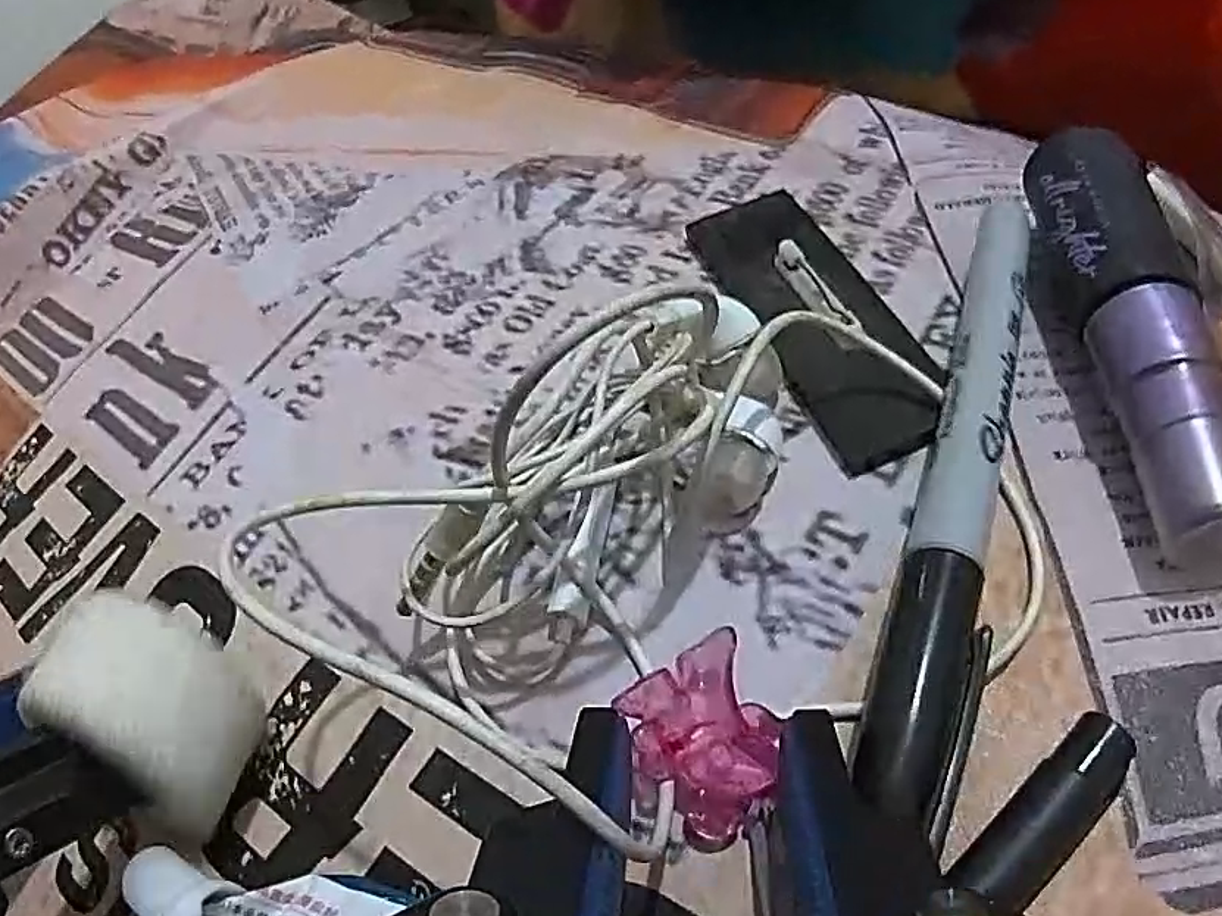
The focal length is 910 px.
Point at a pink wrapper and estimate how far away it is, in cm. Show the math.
Pixel: (703, 738)
Edge pixels: (663, 667), (746, 833)
Apparent size = sqrt((746 - 663)**2 + (833 - 667)**2) = 186 px
Actual size ~ 2.7 cm
Depth = focal length * actual size / apparent size = 910 * 2.7 / 186 = 13.2 cm
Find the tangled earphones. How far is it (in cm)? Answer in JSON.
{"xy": [600, 459], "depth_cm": 16.0}
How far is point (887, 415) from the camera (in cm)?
15.3
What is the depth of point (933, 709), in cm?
11.7
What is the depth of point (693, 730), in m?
0.127
